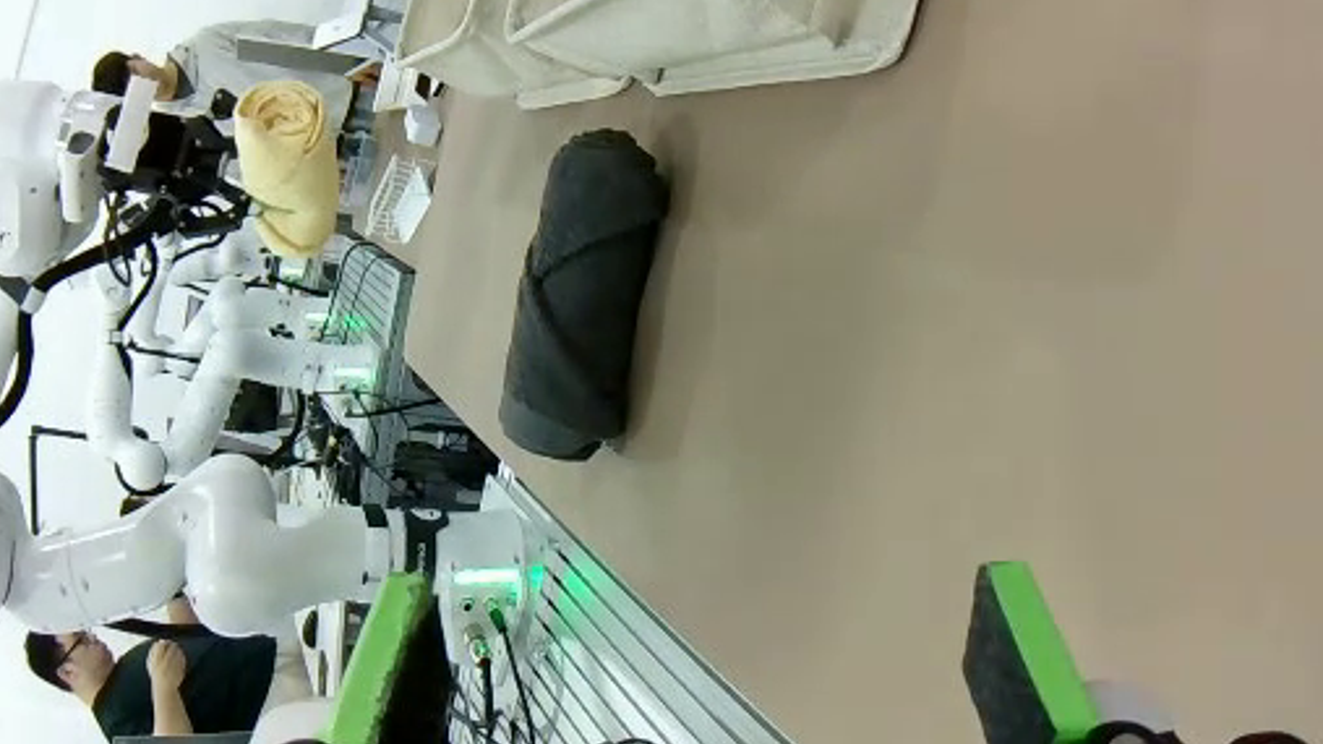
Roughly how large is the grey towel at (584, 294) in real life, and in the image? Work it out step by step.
Real span: about 21.0 cm
Edges: (554, 456), (615, 131)
Span in the image = sqrt((615 - 554)^2 + (456 - 131)^2) = 331 px
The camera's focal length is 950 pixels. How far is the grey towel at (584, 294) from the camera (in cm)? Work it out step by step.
Depth = focal length * real span / span in the image = 950 * 21.0 / 331 = 60.3 cm
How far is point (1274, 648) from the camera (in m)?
0.244
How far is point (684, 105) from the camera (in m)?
0.614
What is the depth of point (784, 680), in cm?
44.0
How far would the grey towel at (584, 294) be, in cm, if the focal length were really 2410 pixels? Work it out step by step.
Depth = focal length * real span / span in the image = 2410 * 21.0 / 331 = 152.9 cm
